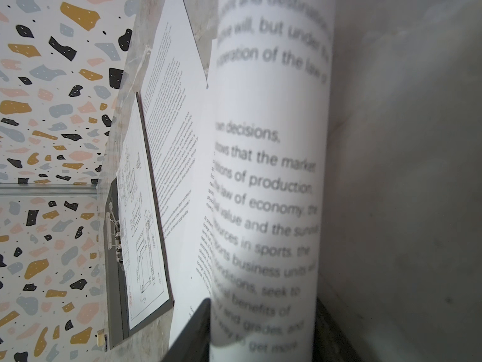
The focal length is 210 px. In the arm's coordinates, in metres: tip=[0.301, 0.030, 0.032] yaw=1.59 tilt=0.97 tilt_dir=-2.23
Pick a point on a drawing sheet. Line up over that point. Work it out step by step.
Drawing sheet: pixel (140, 237)
Where the gripper would land: (287, 296)
Offset right in the picture ≈ -0.281 m
Offset up in the picture ≈ 0.000 m
Picture right, in the arm's axes = (cos(yaw), sin(yaw)) = (cos(1.59), sin(1.59)) = (-0.019, 1.000)
Picture up, in the arm's axes = (-sin(yaw), cos(yaw)) = (-1.000, -0.019)
Move = offset right × picture right + offset up × picture up = -0.281 × (-0.019, 1.000) + 0.000 × (-1.000, -0.019) = (0.005, -0.281) m
Goal = tip + move = (0.301, 0.030) + (0.005, -0.281) = (0.306, -0.251) m
Length of the move = √(0.005² + (-0.281)²) = 0.281 m
Lined up to begin with (within 0.02 m)? 0.281 ≥ 0.02, so no
